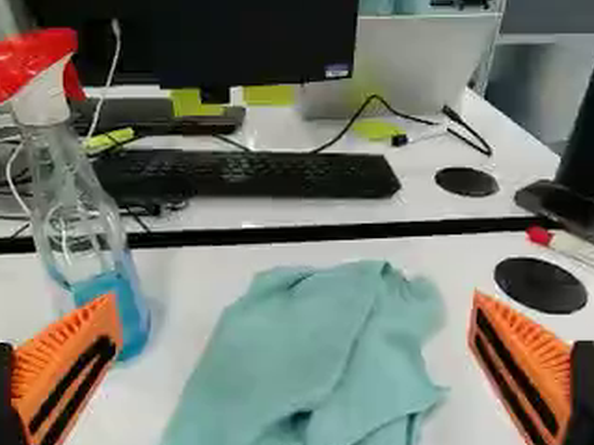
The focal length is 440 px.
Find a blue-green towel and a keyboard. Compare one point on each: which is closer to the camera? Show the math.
Blue-green towel: at (306, 395), depth: about 32.4 cm
Keyboard: at (129, 172), depth: about 61.6 cm
Comparison: 32.4 < 61.6
Closer: blue-green towel
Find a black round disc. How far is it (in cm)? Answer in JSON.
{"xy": [539, 283], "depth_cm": 47.5}
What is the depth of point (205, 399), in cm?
33.8
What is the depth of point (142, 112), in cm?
85.1
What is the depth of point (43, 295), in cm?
44.7
